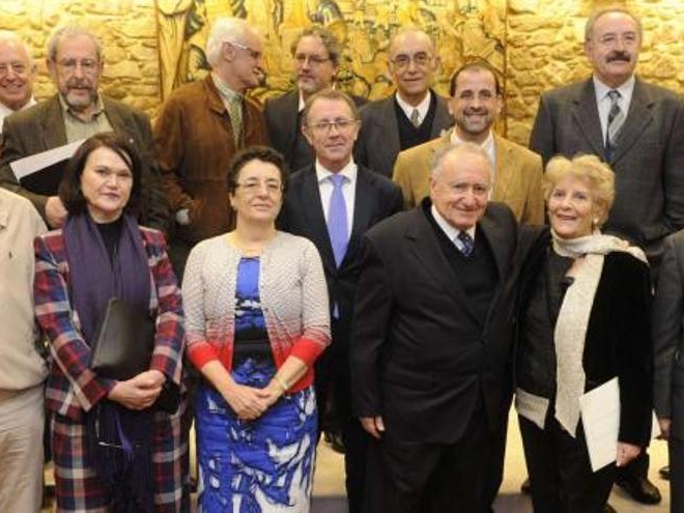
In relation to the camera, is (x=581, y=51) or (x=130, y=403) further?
(x=581, y=51)

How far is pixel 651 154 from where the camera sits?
3.48 m

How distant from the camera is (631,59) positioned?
11.7 ft

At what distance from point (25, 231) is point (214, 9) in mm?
4024

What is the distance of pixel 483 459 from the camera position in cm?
282

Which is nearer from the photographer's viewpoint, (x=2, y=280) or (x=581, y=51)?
(x=2, y=280)

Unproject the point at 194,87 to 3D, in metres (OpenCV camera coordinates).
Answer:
(-0.64, -0.73, 3.71)

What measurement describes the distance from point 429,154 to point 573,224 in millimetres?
829

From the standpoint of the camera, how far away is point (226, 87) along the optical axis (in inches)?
147

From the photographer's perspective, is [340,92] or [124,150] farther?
[340,92]

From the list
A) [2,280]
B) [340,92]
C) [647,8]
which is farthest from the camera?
[647,8]

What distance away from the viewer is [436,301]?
8.72ft

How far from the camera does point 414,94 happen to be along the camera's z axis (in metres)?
3.94

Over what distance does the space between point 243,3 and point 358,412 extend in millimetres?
4254

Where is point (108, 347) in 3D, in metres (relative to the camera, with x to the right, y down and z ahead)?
(-0.68, 0.26, 2.47)

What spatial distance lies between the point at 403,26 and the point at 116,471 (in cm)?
474

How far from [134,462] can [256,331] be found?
54 centimetres

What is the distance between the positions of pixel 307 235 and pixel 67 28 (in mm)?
1307

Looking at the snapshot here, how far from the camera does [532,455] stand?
2.89 metres

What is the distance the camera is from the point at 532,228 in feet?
9.32

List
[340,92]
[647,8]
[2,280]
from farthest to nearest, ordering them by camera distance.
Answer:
[647,8] > [340,92] > [2,280]

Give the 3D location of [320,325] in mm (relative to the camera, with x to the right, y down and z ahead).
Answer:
(-68, 222, 2734)

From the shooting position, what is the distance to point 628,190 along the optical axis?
3.48m
